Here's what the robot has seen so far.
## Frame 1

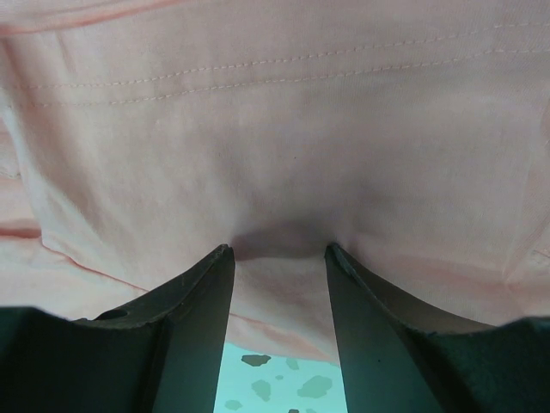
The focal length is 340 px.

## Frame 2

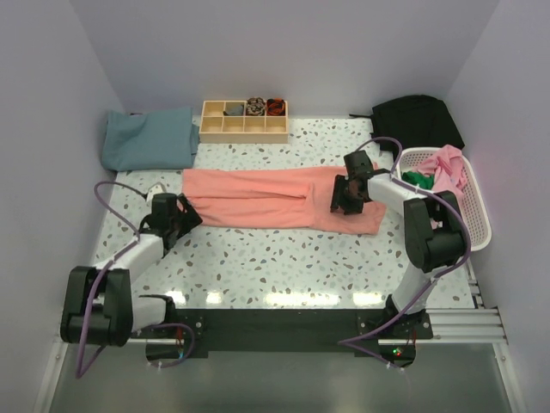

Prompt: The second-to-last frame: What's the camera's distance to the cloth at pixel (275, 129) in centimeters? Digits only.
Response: 12.8

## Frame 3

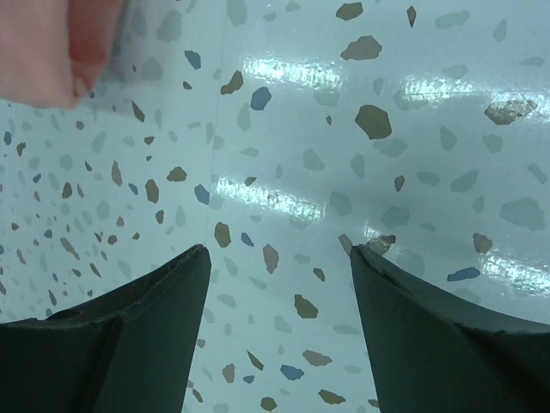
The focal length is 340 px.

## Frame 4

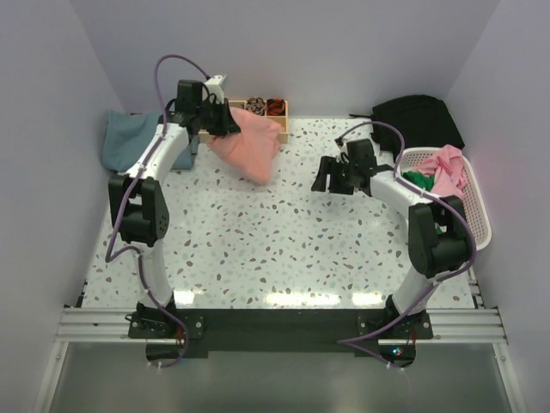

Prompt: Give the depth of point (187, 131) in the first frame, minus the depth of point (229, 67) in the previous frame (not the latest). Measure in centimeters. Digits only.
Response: -8.0

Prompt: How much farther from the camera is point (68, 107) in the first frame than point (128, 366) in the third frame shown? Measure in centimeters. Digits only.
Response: 6.5

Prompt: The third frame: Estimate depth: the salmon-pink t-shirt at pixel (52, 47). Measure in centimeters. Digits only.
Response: 18.9

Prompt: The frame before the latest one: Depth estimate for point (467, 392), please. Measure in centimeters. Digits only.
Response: 6.1

